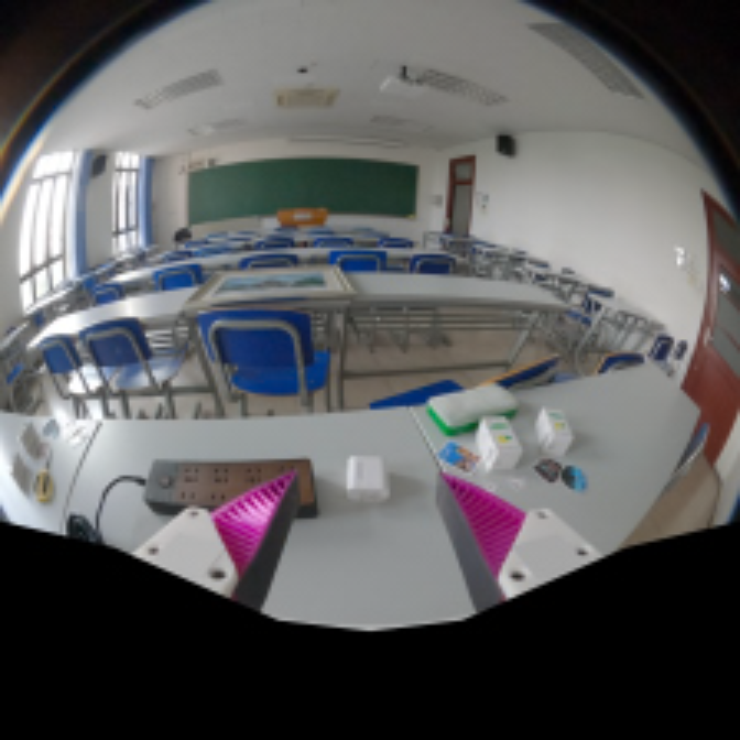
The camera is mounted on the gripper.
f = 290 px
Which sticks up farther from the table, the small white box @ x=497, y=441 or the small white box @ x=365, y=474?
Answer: the small white box @ x=497, y=441
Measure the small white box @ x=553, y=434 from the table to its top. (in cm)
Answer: ~4.7 cm
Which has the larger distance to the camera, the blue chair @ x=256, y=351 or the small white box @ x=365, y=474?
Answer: the blue chair
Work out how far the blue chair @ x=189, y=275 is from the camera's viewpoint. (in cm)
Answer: ~156.2 cm
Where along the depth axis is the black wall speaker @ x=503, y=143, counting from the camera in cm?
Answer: ~341.8 cm
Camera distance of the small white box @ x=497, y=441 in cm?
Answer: ~36.0 cm
